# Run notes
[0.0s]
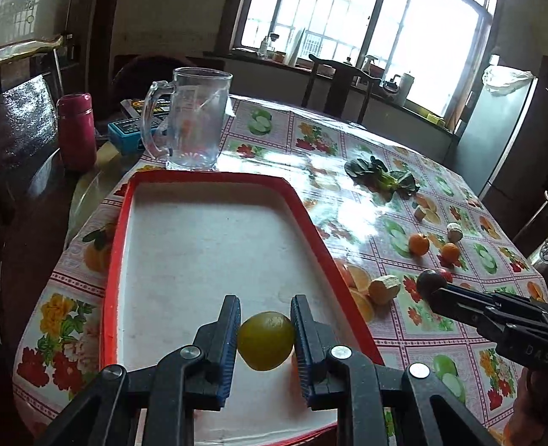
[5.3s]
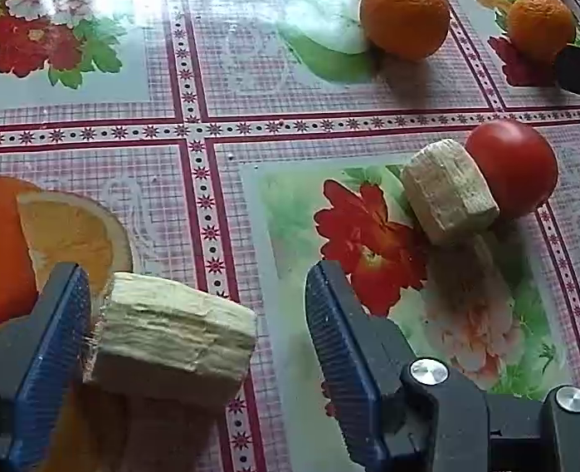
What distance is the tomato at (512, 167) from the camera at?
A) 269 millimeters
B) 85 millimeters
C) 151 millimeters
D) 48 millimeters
C)

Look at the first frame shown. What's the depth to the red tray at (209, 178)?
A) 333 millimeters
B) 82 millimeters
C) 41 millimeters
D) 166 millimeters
A)

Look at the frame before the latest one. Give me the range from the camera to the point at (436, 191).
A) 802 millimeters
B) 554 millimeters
B)

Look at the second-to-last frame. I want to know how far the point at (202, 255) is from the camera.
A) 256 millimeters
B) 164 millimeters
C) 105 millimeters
A)

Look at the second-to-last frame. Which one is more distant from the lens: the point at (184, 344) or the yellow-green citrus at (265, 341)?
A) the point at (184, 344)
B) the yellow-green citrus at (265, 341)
A)

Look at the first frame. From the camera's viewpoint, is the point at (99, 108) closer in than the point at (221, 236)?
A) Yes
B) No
B)

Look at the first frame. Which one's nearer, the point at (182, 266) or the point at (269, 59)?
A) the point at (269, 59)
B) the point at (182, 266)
B)

